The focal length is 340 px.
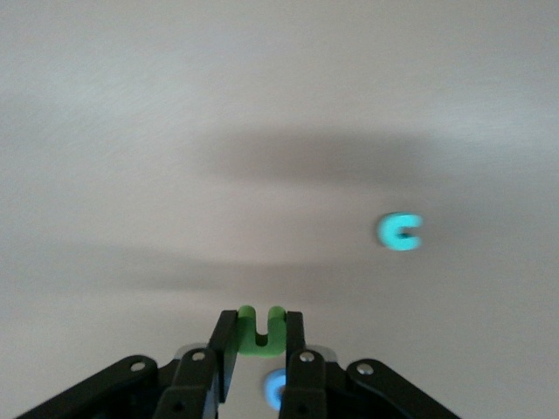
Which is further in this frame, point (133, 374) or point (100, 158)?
point (100, 158)

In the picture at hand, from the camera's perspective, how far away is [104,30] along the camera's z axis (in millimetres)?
188

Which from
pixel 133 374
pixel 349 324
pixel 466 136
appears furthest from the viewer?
pixel 349 324

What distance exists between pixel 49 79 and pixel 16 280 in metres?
0.130

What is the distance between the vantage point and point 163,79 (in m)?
0.196

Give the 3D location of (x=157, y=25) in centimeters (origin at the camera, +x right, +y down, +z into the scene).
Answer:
(-7.0, -10.6, 18.9)

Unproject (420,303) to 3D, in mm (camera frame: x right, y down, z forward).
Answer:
(100, 65, 243)

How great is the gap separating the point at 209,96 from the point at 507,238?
22.2 cm

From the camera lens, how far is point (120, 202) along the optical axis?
0.212 metres

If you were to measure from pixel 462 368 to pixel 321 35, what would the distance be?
0.854 ft

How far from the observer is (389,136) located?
21.3 centimetres

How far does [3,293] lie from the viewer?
8.70 inches

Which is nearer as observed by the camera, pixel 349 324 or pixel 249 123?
pixel 249 123

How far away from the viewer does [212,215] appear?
0.713 feet

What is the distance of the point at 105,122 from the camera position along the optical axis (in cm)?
20.0

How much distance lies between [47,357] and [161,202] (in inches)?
5.52

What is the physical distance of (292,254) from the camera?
22.7 cm

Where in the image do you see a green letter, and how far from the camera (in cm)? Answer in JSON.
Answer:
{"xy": [261, 349], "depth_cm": 15.6}
